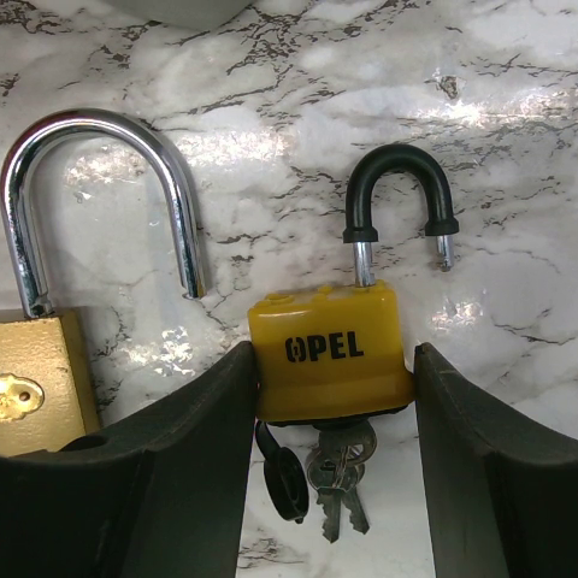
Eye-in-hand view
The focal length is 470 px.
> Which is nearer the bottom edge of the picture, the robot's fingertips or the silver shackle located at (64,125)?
the robot's fingertips
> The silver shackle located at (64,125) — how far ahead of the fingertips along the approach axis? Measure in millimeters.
45 millimeters
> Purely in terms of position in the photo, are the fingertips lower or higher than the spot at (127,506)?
higher
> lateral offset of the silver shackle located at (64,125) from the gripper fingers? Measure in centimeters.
left by 8.0 centimeters
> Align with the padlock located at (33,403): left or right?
left
